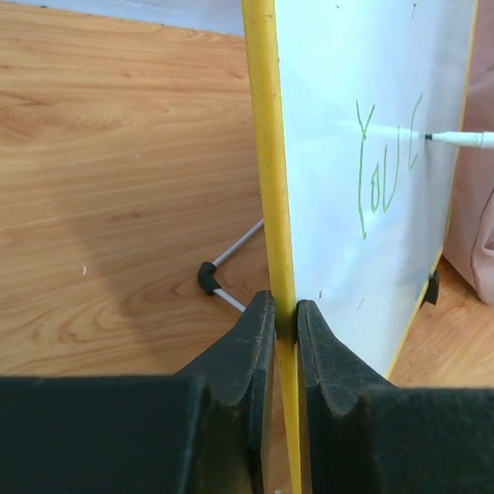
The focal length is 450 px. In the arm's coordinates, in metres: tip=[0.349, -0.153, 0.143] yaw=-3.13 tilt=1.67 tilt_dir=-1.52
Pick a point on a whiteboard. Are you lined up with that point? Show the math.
Whiteboard: at (373, 54)
Where the gripper would land if lowered straight down: (286, 306)
Offset right in the image ≈ 0.002 m
Offset up in the image ≈ 0.072 m
Image right, in the arm's axes = (cos(yaw), sin(yaw)) = (cos(-3.13), sin(-3.13)) = (-1.000, -0.012)
Image up, in the arm's axes = (-sin(yaw), cos(yaw)) = (0.012, -1.000)
Move = offset right * image right + offset up * image up = 0.002 * (-1.000, -0.012) + 0.072 * (0.012, -1.000) = (-0.001, -0.072) m
New position = tip + move = (0.349, -0.153) + (-0.001, -0.072) = (0.348, -0.225) m
Length of the move = sqrt((-0.001)^2 + (-0.072)^2) = 0.072 m
Lined up (within 0.02 m)? 0.072 >= 0.02, so no
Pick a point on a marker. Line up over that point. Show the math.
Marker: at (470, 139)
Where the gripper would land if lowered straight down: (286, 306)
Offset right in the image ≈ 0.109 m
Offset up in the image ≈ 0.151 m
Image right, in the arm's axes = (cos(yaw), sin(yaw)) = (cos(-3.13), sin(-3.13)) = (-1.000, -0.012)
Image up, in the arm's axes = (-sin(yaw), cos(yaw)) = (0.012, -1.000)
Move = offset right * image right + offset up * image up = 0.109 * (-1.000, -0.012) + 0.151 * (0.012, -1.000) = (-0.107, -0.152) m
New position = tip + move = (0.349, -0.153) + (-0.107, -0.152) = (0.242, -0.305) m
Length of the move = sqrt((-0.107)^2 + (-0.152)^2) = 0.186 m
Already lined up (within 0.02 m)? 0.186 >= 0.02, so no
